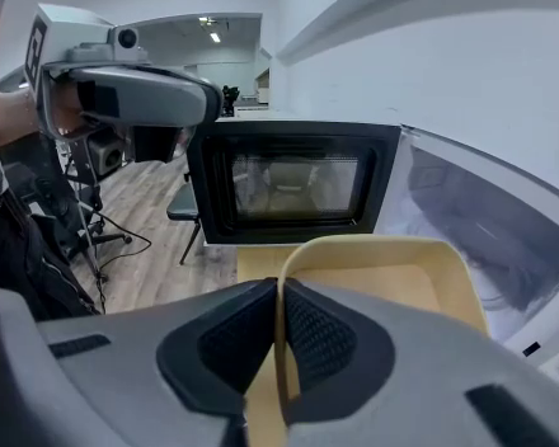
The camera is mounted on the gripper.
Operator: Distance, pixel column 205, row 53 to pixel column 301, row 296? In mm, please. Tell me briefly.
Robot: The distance from pixel column 205, row 53 to pixel column 301, row 296 is 5492 millimetres.
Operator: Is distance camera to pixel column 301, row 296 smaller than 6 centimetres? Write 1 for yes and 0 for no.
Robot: 0
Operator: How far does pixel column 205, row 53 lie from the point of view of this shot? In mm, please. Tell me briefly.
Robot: Looking through the camera, pixel column 205, row 53 is about 3323 millimetres away.
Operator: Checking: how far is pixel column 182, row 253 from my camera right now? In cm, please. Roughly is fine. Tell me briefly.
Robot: Looking through the camera, pixel column 182, row 253 is about 132 centimetres away.
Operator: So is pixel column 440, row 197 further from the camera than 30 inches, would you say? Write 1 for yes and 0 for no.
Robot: 0
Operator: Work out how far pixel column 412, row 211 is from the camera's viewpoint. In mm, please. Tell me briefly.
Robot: The range from the camera to pixel column 412, row 211 is 381 millimetres.
